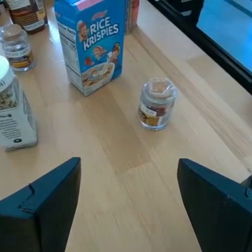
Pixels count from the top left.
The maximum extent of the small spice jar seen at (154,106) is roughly 65 mm.
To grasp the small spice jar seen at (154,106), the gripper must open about 39 mm.
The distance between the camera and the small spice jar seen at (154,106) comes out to 258 mm.
